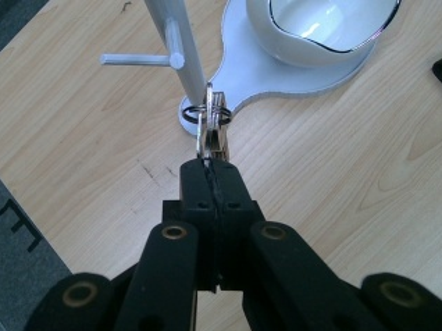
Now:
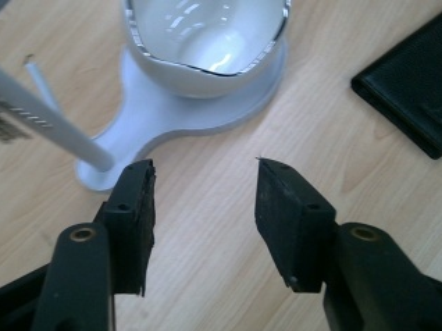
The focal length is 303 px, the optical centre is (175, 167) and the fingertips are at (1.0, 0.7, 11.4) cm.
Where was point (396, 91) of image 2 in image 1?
out of view
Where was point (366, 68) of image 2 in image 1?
out of view
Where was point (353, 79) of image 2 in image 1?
[436, 63]
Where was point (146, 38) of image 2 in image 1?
[273, 5]
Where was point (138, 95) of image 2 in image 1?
[238, 53]
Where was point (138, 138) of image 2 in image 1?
[236, 94]
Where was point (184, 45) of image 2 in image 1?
[285, 11]
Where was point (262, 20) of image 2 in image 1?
[366, 1]
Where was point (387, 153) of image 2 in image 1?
out of view
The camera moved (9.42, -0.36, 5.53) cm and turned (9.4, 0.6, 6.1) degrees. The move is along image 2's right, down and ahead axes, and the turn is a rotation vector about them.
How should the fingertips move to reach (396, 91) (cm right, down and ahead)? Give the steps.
Match in image 1: out of view, so can't triangulate
Depth by eye ~ 25.0 cm
Right of the camera ~ 18.5 cm
Down from the camera ~ -6.4 cm
Offset = (right, down, depth) - fingertips = (18.5, -6.4, 25.0) - (1.0, 0.7, 11.4) = (17.5, -7.1, 13.6) cm
Between the fingers? no
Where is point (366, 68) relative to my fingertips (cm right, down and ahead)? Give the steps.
Match in image 1: out of view, so can't triangulate
Depth by eye ~ 26.2 cm
Right of the camera ~ 16.7 cm
Down from the camera ~ -8.6 cm
Offset = (right, down, depth) - fingertips = (16.7, -8.6, 26.2) - (1.0, 0.7, 11.4) = (15.7, -9.3, 14.8) cm
Between the fingers? no
